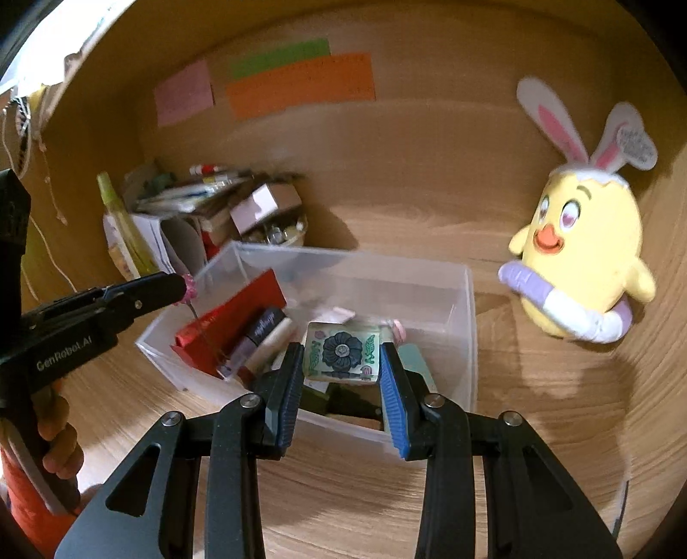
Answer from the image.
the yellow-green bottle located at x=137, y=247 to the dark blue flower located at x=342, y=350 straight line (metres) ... 0.36
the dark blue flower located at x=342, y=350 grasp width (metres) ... 0.02
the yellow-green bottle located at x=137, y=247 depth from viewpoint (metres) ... 0.30
